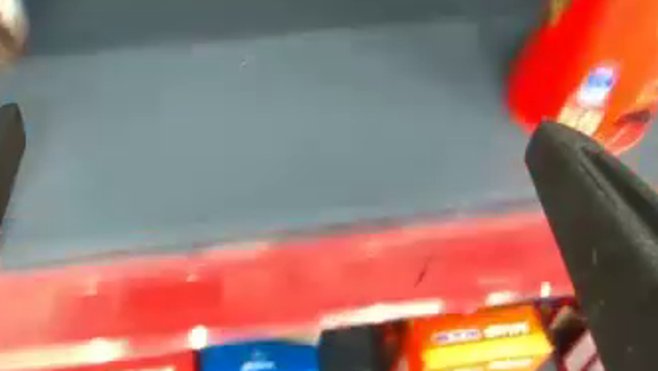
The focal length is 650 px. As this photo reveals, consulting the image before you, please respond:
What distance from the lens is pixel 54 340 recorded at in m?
0.260

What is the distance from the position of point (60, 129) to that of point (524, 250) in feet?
0.723

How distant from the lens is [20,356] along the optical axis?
259 millimetres

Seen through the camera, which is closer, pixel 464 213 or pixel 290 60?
pixel 464 213

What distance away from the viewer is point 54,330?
25.8 centimetres

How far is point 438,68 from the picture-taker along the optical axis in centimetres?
35.0

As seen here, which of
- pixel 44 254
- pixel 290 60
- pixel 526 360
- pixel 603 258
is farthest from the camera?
pixel 526 360

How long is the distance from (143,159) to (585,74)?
0.195 m

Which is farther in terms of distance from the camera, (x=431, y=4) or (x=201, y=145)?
(x=431, y=4)

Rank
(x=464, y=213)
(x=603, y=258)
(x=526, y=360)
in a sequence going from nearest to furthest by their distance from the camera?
1. (x=603, y=258)
2. (x=464, y=213)
3. (x=526, y=360)

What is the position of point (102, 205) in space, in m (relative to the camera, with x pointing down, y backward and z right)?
(0.009, -0.271, -0.098)

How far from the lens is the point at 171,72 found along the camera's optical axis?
329mm

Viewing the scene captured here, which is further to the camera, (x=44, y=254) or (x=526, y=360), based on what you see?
(x=526, y=360)

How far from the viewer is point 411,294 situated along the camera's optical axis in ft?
0.980

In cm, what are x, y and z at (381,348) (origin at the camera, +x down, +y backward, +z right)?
(16.3, -67.2, 5.0)

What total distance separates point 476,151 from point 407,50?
75 mm

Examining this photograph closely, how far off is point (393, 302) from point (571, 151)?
19.0 cm

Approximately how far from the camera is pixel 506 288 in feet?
1.027

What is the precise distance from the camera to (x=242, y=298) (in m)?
0.275

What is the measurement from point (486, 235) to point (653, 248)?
19.6 centimetres

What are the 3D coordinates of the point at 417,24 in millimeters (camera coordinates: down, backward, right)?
(-90, -371, 48)

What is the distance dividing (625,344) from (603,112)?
0.728ft

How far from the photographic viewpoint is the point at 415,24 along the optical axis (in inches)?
14.61
